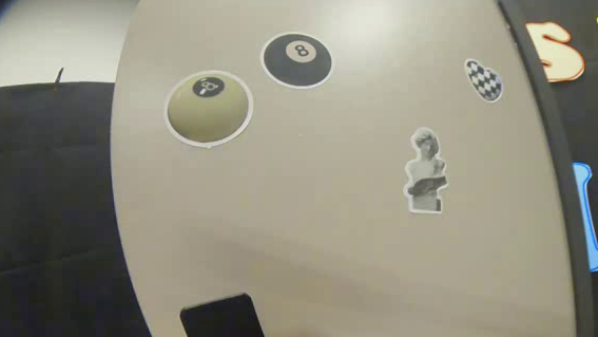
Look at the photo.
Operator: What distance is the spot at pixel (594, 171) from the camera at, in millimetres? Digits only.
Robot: 571
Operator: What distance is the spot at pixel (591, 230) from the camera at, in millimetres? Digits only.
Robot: 547
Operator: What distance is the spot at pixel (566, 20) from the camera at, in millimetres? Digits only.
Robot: 679
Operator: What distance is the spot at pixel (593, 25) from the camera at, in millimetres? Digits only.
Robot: 633
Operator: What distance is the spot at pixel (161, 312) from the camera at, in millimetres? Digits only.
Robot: 129
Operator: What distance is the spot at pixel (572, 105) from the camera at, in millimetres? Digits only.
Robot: 631
